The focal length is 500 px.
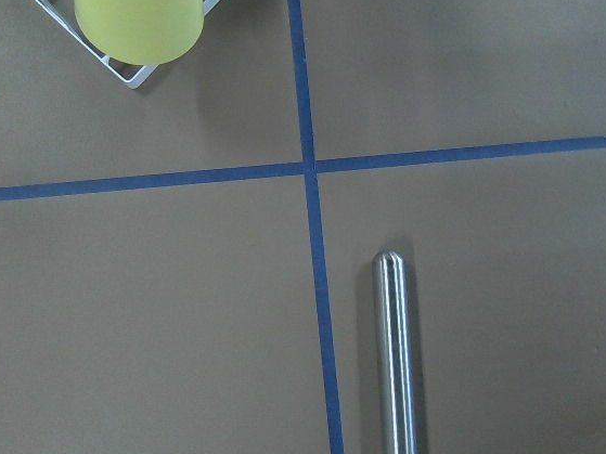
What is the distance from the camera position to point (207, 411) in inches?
14.71

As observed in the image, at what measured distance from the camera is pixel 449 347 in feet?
1.257

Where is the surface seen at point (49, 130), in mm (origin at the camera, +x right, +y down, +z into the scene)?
(-194, -74, 386)

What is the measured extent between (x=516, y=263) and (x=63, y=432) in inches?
14.39

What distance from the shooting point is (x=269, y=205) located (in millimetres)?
387

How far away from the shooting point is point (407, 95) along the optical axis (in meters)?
0.398

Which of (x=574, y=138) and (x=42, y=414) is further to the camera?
(x=574, y=138)

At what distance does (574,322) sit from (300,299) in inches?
8.33

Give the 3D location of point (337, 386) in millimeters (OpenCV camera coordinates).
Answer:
(26, 120, 378)

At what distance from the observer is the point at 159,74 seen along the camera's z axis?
39.3 cm

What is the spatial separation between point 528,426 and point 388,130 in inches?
9.87

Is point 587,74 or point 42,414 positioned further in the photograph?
point 587,74

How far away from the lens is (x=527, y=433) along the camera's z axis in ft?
1.246

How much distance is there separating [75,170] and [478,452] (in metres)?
0.374

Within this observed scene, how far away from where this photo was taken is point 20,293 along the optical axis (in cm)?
37.6

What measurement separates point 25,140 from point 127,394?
0.208m

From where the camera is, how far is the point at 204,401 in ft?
1.228

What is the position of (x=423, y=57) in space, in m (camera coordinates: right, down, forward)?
(0.094, -0.133, 0.400)

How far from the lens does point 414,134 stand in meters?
0.395

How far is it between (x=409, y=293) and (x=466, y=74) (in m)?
0.178
